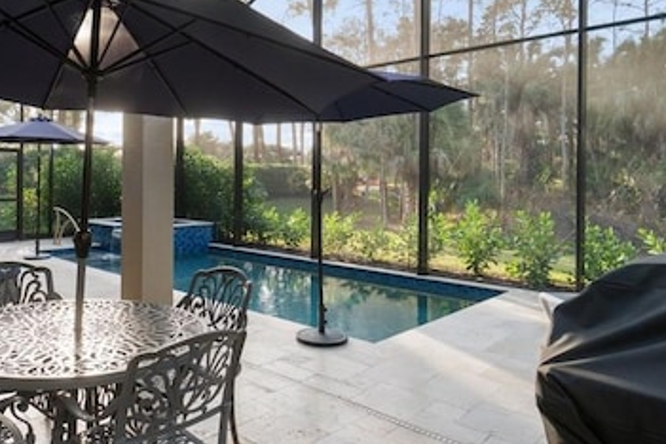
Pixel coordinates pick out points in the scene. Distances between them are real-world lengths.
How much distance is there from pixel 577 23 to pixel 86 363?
7.37 meters

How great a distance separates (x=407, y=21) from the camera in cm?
868

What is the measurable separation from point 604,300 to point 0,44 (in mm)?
2743

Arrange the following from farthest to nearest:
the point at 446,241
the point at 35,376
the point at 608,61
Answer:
the point at 446,241 → the point at 608,61 → the point at 35,376

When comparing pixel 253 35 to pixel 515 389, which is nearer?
pixel 253 35

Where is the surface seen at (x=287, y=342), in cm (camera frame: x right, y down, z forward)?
(-44, 108, 503)

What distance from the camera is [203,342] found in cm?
200

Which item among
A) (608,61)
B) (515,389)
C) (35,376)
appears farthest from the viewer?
(608,61)

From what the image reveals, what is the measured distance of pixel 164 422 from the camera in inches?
79.3

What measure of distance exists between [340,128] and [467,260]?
2990 millimetres

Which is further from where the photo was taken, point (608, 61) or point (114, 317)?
point (608, 61)

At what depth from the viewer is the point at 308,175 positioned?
404 inches

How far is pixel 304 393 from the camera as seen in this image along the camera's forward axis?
3882 millimetres

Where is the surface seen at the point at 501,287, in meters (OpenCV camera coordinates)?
(2.18, 0.86, 8.04)

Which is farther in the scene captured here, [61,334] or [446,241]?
[446,241]

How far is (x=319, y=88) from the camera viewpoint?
289cm

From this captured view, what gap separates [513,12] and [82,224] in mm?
7097

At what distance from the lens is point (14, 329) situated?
2.37m

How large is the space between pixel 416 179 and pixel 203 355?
277 inches

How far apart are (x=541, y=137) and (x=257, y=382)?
18.0 feet

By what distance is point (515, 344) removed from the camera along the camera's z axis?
526cm

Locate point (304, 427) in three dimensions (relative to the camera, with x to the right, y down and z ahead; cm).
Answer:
(-19, 121, 335)

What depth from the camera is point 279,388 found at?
12.9 ft
